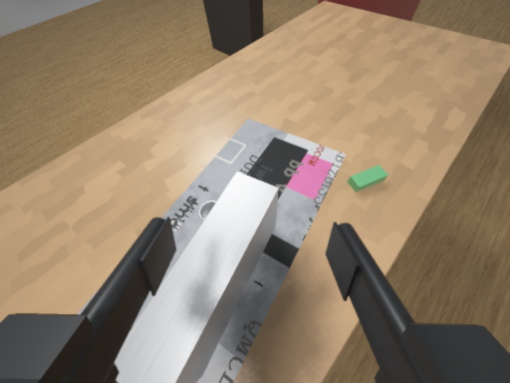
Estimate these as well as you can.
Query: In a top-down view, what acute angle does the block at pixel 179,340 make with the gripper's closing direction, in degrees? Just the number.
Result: 64
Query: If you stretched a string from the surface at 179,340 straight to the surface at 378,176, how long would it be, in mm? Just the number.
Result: 351
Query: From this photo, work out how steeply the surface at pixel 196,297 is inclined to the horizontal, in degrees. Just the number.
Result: 0
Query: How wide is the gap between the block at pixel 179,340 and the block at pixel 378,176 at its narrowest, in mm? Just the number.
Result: 148
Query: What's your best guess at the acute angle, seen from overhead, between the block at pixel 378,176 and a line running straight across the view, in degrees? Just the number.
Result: 22
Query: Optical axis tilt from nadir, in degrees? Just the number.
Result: 31
